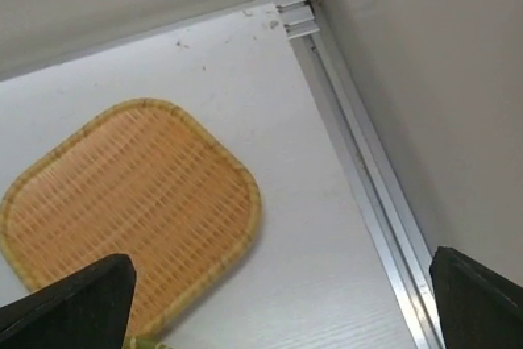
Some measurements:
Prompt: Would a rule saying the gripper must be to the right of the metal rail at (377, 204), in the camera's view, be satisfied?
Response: no

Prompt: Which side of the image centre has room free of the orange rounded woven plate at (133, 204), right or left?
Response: right

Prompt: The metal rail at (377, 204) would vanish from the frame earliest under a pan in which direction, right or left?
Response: left

